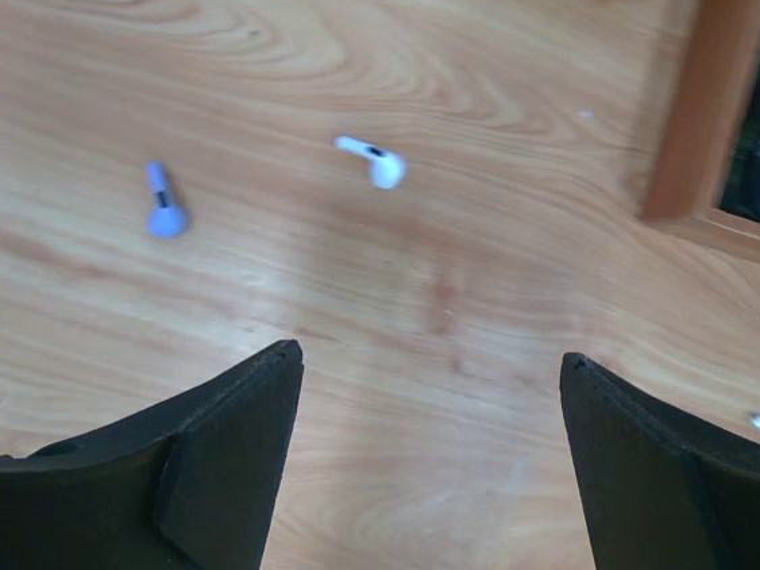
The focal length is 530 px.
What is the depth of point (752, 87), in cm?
22.5
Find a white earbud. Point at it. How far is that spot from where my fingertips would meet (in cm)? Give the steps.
Where the fingertips would meet: pixel (426, 359), depth ≈ 14.9 cm
White earbud: pixel (386, 166), depth ≈ 23.6 cm
Forward = object depth - fingertip depth = 23.6 - 14.9 = 8.7 cm
Right of the fingertips ≈ -1.8 cm
Down from the fingertips ≈ -7.5 cm
Total distance = √(forward² + right² + down²) = √(8.7² + (-1.8)² + (-7.5)²) = 11.6 cm
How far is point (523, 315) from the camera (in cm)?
26.4
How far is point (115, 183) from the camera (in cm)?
22.9
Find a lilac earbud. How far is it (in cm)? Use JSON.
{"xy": [168, 220], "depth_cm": 22.6}
